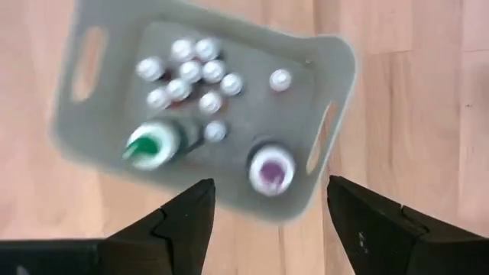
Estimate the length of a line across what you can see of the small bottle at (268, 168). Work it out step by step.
Physical size ≈ 2.9 cm
Endpoints: (249, 167), (294, 171)
Size in the image = √((294 − 249)² + (171 − 167)²) = 45 px
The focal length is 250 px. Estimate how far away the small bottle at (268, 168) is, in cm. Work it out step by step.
Distance = focal length × physical size / size in the image = 250 × 2.9 / 45 = 16.1 cm
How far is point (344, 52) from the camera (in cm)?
17.7
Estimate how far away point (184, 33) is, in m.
0.238
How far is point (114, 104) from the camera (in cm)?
24.8
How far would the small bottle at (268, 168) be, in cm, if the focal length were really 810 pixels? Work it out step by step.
Distance = focal length × physical size / size in the image = 810 × 2.9 / 45 = 52.2 cm
